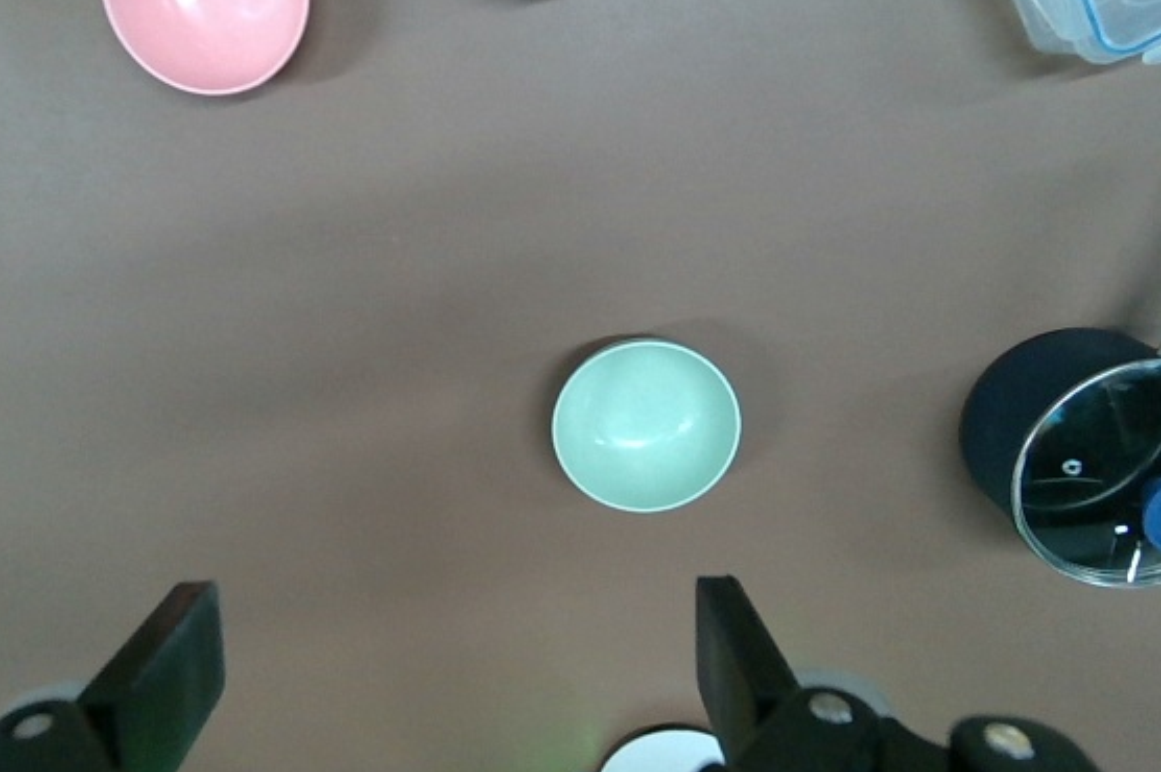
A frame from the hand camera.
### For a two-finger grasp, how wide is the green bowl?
I'd say 13.6 centimetres.

